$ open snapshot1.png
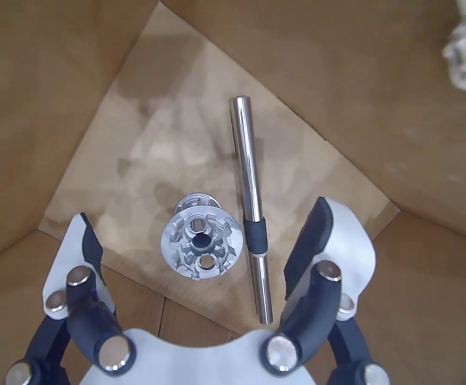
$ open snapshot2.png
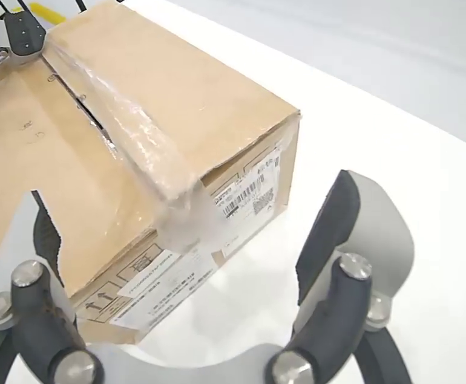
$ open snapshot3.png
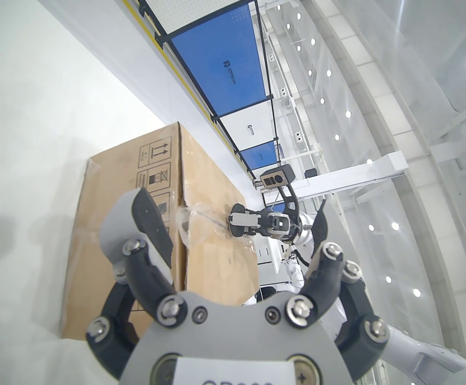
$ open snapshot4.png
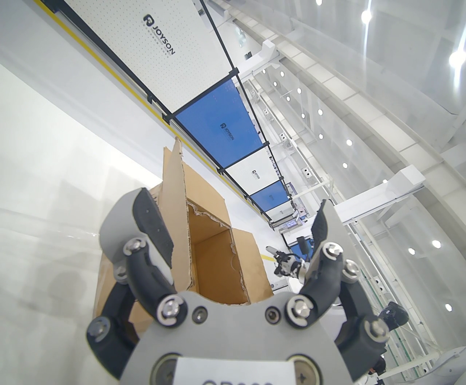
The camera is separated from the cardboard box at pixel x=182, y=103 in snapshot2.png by nine inches.
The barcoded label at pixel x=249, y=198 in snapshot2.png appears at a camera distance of eleven inches.
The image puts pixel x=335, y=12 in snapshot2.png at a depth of fifty-seven inches.
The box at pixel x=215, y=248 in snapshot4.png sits twenty-two inches from the camera.
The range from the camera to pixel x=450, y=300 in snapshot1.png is seven inches.
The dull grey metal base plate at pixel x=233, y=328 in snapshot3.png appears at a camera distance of two inches.
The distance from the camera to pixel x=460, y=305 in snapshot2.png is twelve inches.
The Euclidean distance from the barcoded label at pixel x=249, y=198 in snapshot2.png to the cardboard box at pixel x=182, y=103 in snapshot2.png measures four inches.
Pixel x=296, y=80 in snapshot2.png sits eighteen inches from the camera.
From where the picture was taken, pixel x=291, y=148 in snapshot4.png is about three hundred fifty-five inches away.
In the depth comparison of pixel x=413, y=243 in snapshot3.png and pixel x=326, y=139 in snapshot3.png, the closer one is pixel x=413, y=243 in snapshot3.png.
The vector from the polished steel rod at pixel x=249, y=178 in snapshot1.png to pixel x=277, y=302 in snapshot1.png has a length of six inches.
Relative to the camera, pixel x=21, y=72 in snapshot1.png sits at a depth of three inches.
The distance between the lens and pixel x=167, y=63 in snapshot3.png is seventy-seven inches.
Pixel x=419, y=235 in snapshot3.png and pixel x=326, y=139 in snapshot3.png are one hundred seventy-nine inches apart.
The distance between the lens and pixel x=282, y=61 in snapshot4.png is three hundred sixty-nine inches.
